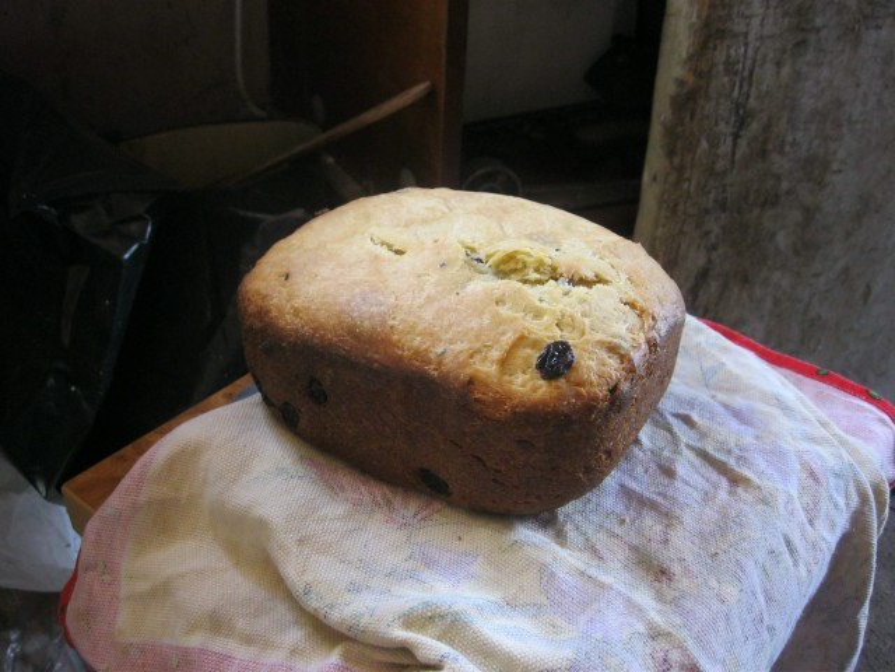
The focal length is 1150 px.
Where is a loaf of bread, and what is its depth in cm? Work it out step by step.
Pixel: (462, 345)
Endpoints: (244, 315), (671, 370)
Size in the image = sqrt((671 - 244)^2 + (370 - 315)^2) = 431 px
Physical size: about 17.8 cm
Distance = focal length * physical size / size in the image = 1150 * 17.8 / 431 = 47.5 cm
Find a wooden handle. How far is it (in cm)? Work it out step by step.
Pixel: (339, 129)
Endpoints: (221, 185), (431, 87)
Size in the image = sqrt((431 - 221)^2 + (185 - 87)^2) = 232 px
Physical size: about 16.5 cm
Distance = focal length * physical size / size in the image = 1150 * 16.5 / 232 = 81.8 cm
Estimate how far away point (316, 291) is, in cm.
48.2
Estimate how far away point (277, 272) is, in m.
0.500
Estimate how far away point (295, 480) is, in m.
0.481
